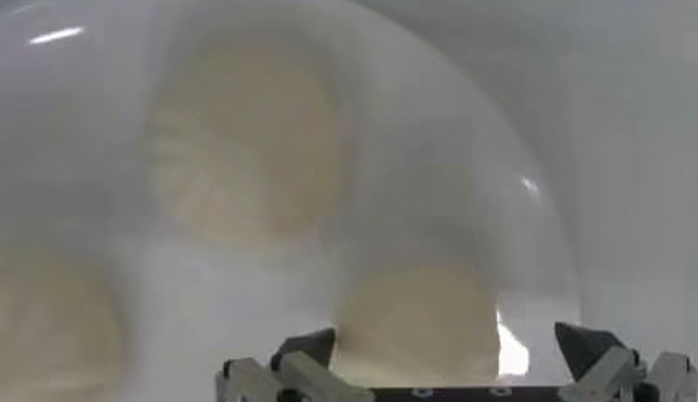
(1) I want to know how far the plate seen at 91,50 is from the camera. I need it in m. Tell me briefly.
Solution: It's roughly 0.220 meters from the lens.
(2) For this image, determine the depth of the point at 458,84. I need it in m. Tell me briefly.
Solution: 0.242 meters from the camera.
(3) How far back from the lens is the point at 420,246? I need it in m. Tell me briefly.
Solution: It's about 0.255 meters away.
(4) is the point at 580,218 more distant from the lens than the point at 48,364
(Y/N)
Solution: Y
